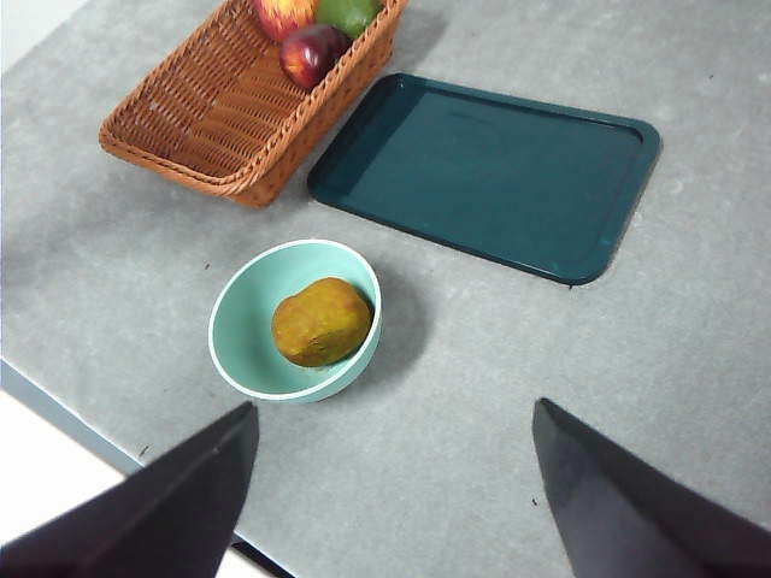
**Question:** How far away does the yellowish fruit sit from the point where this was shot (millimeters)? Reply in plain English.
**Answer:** Roughly 365 mm from the viewpoint.

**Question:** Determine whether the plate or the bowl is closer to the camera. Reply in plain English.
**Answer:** The bowl is nearer.

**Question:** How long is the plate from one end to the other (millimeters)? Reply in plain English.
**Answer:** I'd guess 268 mm.

